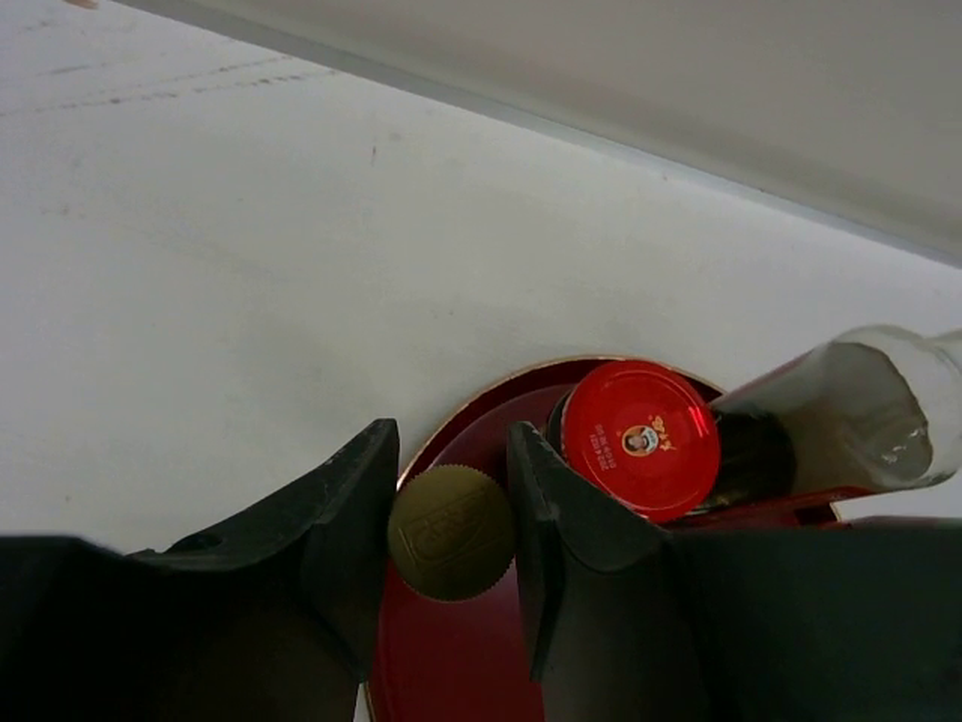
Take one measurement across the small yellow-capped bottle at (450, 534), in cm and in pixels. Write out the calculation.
Physical span ~ 3.0 cm
Edge pixels: (450, 465), (450, 600)
Span in the image = 600 - 465 = 135 px
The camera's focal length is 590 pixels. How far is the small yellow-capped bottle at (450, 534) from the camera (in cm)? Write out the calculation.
Depth = focal length * physical span / span in the image = 590 * 3.0 / 135 = 13.1 cm
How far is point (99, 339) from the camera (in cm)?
33.8
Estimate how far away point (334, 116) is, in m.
0.423
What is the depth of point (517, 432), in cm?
13.1
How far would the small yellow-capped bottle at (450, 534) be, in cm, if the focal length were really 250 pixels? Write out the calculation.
Depth = focal length * physical span / span in the image = 250 * 3.0 / 135 = 5.6 cm
